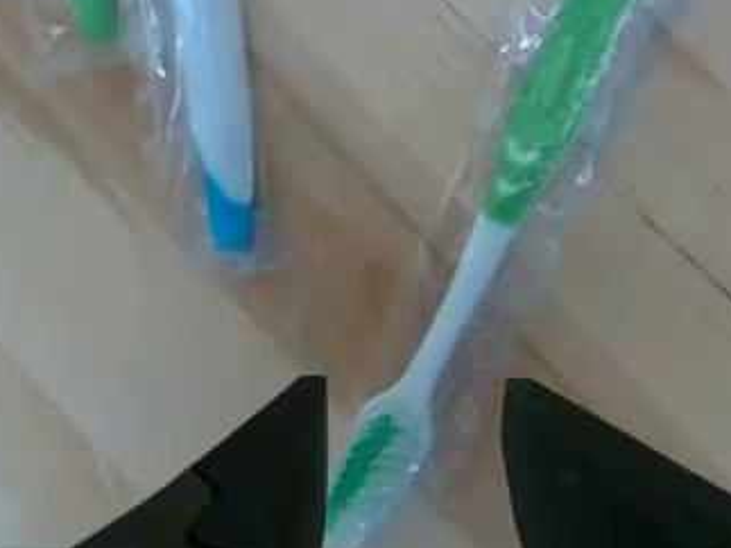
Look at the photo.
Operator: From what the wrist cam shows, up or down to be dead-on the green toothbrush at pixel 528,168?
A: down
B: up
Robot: B
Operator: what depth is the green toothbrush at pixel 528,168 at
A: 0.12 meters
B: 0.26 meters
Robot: A
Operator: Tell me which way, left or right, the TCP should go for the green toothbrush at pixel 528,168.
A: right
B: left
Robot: A
